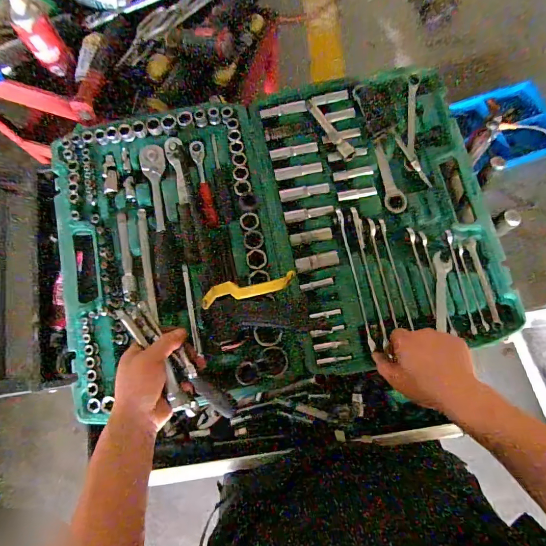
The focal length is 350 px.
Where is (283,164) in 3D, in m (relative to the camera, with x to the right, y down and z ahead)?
(0.017, -0.174, 0.565)

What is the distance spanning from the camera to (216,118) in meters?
0.562

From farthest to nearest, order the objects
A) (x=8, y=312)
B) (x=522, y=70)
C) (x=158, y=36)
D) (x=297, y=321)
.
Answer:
(x=522, y=70)
(x=158, y=36)
(x=8, y=312)
(x=297, y=321)

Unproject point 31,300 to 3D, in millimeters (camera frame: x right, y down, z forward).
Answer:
(-394, 45, 575)

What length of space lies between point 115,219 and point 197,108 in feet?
0.720

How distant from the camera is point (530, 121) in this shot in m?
1.463

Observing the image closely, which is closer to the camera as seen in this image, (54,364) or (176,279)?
(176,279)

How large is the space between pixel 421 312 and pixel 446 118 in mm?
321

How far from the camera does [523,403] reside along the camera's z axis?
131.1cm

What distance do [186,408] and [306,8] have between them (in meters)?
1.778

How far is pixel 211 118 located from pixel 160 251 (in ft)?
0.748

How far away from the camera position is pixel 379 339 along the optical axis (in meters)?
0.505

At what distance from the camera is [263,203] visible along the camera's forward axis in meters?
0.537

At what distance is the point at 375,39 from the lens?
1671 millimetres

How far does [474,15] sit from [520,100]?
19.86 inches

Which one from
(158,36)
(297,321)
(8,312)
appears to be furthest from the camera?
(158,36)

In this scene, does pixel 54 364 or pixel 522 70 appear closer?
pixel 54 364

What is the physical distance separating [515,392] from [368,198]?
1.225 m

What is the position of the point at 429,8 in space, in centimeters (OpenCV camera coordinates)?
(76.4, -129.1, 172.0)

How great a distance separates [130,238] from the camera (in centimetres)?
53.6

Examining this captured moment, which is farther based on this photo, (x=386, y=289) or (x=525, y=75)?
(x=525, y=75)

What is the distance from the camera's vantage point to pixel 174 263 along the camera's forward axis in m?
0.529

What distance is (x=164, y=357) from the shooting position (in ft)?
1.427
